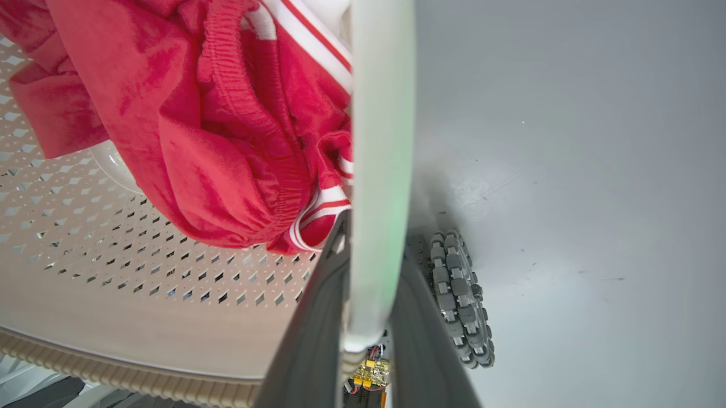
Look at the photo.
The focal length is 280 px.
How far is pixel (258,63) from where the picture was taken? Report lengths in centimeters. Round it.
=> about 15 centimeters
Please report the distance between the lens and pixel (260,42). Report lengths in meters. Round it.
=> about 0.14 meters
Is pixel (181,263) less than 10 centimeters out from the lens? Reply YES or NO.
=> NO
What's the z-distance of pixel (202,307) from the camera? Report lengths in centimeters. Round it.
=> about 16 centimeters
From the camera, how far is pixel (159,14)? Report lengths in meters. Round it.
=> about 0.14 meters
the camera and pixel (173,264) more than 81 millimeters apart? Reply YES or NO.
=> YES
